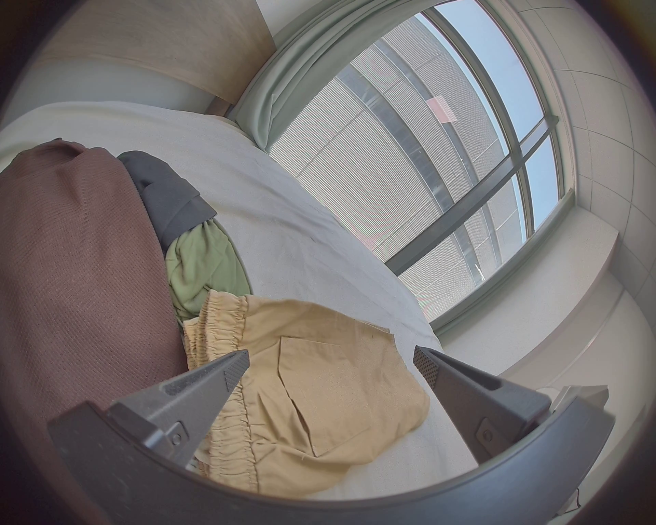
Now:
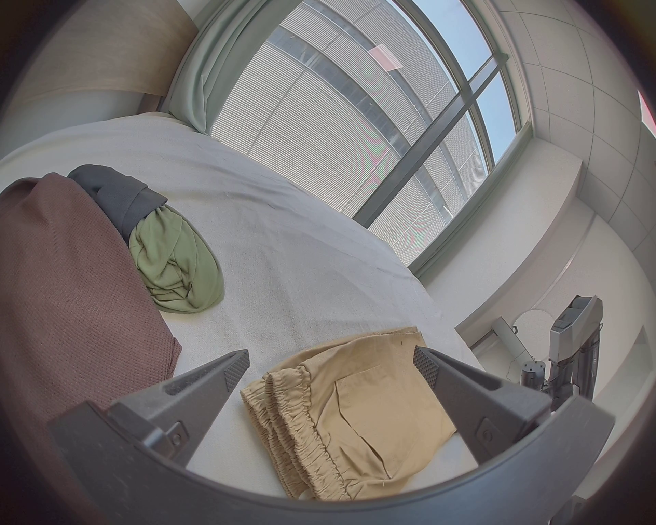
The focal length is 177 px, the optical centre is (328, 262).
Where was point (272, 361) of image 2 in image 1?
hidden
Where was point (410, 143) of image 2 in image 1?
[454, 198]
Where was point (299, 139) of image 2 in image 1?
[350, 176]
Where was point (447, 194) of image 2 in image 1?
[481, 254]
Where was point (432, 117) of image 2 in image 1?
[478, 175]
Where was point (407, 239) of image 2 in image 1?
[434, 294]
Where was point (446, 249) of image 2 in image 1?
[472, 312]
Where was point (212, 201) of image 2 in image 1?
[258, 224]
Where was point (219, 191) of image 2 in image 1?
[267, 214]
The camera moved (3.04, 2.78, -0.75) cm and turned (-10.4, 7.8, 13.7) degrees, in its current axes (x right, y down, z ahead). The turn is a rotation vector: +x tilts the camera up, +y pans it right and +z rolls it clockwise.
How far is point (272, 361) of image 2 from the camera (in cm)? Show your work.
In image 1: hidden, so can't triangulate
Depth ≈ 17.7 cm
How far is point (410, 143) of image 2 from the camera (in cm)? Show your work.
In image 1: (454, 198)
Lens distortion: too large to triangulate
Depth ≈ 124.4 cm
